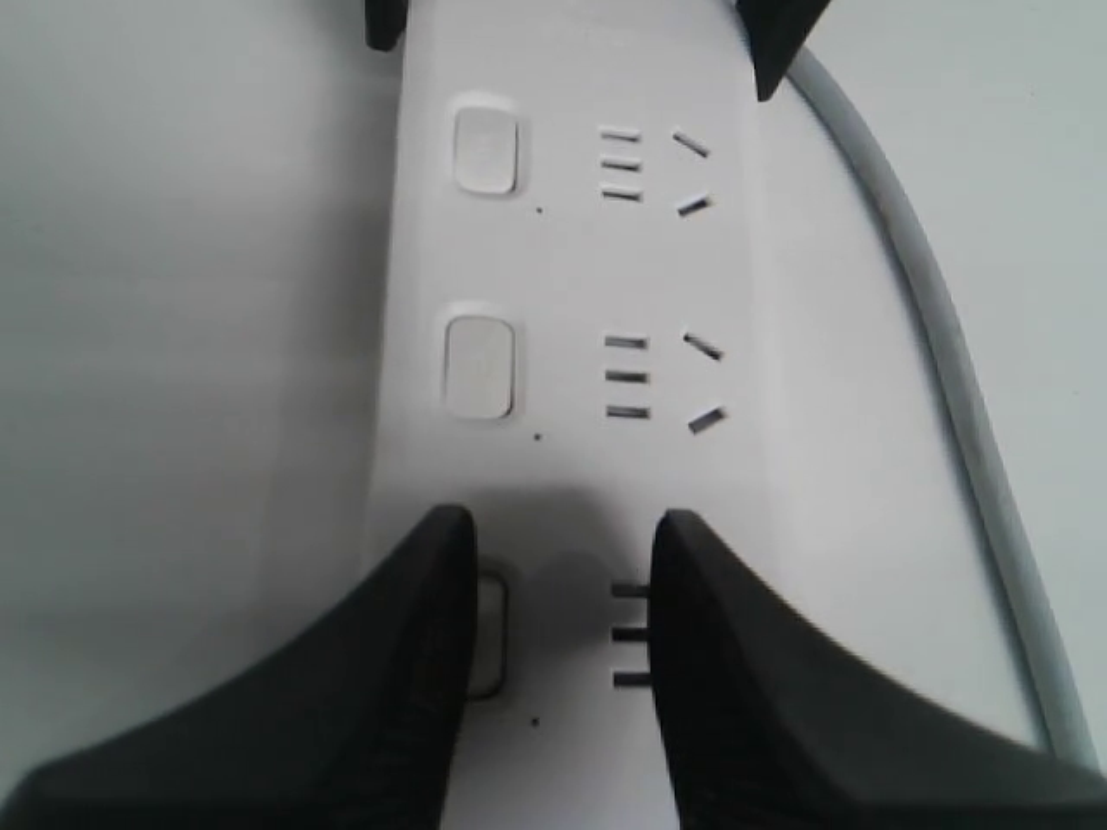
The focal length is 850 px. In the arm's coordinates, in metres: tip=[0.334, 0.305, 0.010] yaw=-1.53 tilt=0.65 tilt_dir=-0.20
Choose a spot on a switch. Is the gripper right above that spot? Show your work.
Switch: pixel (493, 632)
Where the gripper would land: (547, 617)
Gap right in the picture ≈ -0.008 m
Gap up in the picture ≈ -0.003 m
Picture right, in the arm's axes = (cos(yaw), sin(yaw)) = (cos(-1.53), sin(-1.53)) = (0.041, -0.999)
Picture up, in the arm's axes = (-sin(yaw), cos(yaw)) = (0.999, 0.041)
Move = gap right · picture right + gap up · picture up = -0.008 · (0.041, -0.999) + (-0.003) · (0.999, 0.041) = (-0.003, 0.008) m
New position = tip + move = (0.334, 0.305) + (-0.003, 0.008) = (0.331, 0.313) m
Distance to move = √((-0.003)² + 0.008²) = 0.009 m
Lined up (within 0.02 m)? 0.009 < 0.02, so yes
